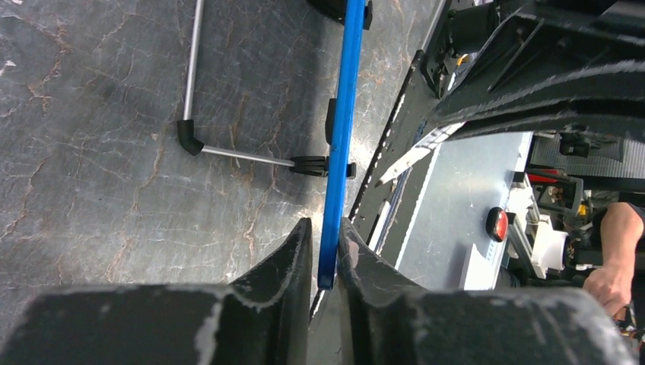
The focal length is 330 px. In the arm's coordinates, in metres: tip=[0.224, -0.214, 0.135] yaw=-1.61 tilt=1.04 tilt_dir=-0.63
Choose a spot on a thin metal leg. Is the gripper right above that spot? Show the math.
Thin metal leg: at (195, 41)
Where the gripper would land: (202, 198)
Error right in the image ≈ -0.004 m
Error up in the image ≈ 0.110 m
Image right, in the arm's axes = (cos(yaw), sin(yaw)) = (cos(-1.61), sin(-1.61)) = (-0.039, -0.999)
Image up, in the arm's axes = (-sin(yaw), cos(yaw)) = (0.999, -0.039)
Move = error right × image right + error up × image up = -0.004 × (-0.039, -0.999) + 0.110 × (0.999, -0.039) = (0.110, 0.000) m
Goal = tip + move = (0.224, -0.214) + (0.110, 0.000) = (0.334, -0.214) m
Distance to move = √(0.110² + 0.000²) = 0.110 m
Lined up (within 0.02 m)? 0.110 ≥ 0.02, so no
